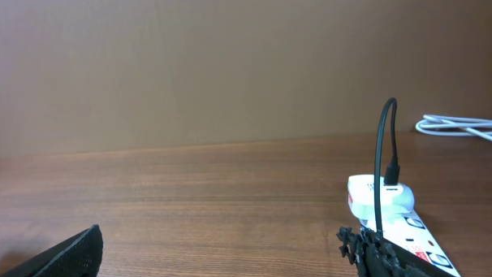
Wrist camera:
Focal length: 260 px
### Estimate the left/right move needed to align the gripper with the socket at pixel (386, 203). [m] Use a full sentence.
In the left-right direction, the socket at pixel (386, 203) is displaced from the claw by 0.185 m right.

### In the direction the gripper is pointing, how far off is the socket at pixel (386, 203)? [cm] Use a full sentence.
The along-axis distance from the fingertips to the socket at pixel (386, 203) works out to 18.3 cm.

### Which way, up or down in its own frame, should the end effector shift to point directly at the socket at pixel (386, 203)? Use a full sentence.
For pointing at the socket at pixel (386, 203), the required vertical shift in the tool frame is down.

